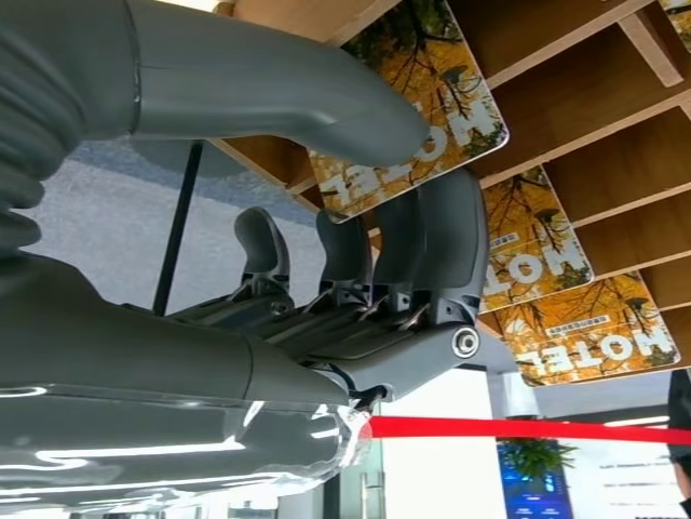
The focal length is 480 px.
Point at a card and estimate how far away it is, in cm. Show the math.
Pixel: (587, 334)
Opposite edges: (515, 358), (659, 315)
Apparent size = √((659 - 515)² + (358 - 315)²) = 150 px
Real size ≈ 5.8 cm
Depth = focal length · real size / apparent size = 480 · 5.8 / 150 = 18.6 cm
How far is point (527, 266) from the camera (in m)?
0.156
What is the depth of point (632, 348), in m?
0.179
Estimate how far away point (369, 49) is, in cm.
13.5
